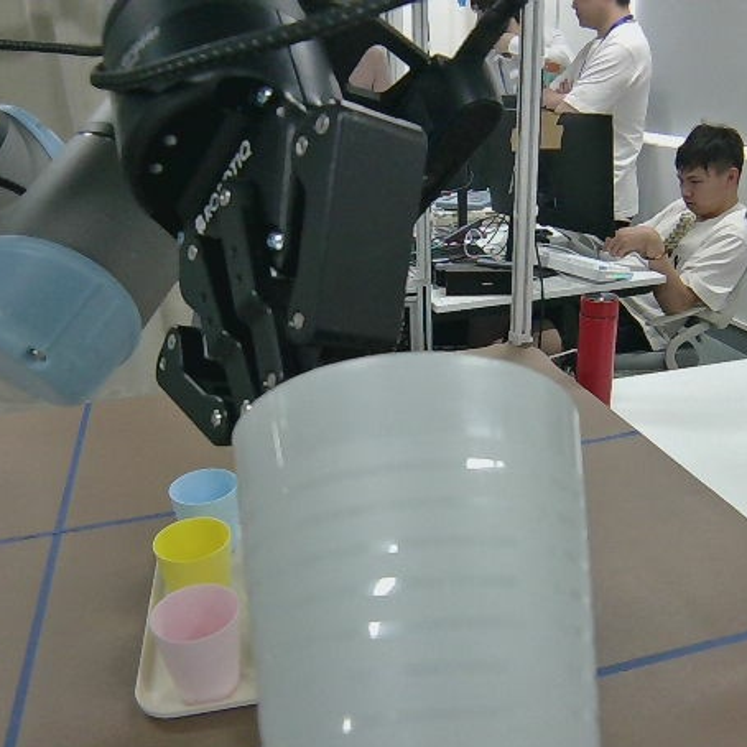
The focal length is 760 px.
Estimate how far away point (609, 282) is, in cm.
216.5
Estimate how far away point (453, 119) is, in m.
0.257
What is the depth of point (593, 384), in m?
1.345
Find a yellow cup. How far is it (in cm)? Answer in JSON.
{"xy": [191, 547], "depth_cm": 78.7}
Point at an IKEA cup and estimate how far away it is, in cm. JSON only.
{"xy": [203, 492], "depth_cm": 86.2}
